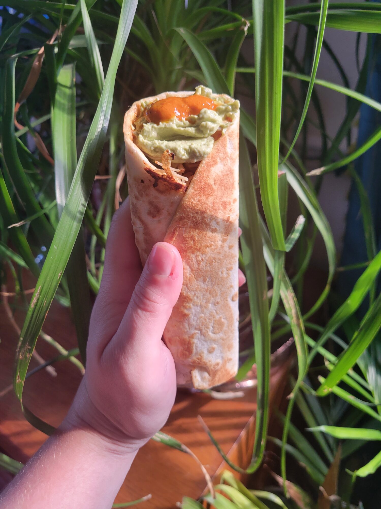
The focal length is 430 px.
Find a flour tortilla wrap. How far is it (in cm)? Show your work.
Position in the image: (196, 246)
Edge pixels: (170, 93), (215, 384)
Size in the image = √((215 - 170)² + (384 - 93)²) = 294 px
True size ≈ 17.5 cm
Distance from the camera = focal length × true size / size in the image = 430 × 17.5 / 294 = 25.6 cm
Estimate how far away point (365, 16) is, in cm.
23.9
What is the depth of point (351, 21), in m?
0.244
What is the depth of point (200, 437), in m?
0.345
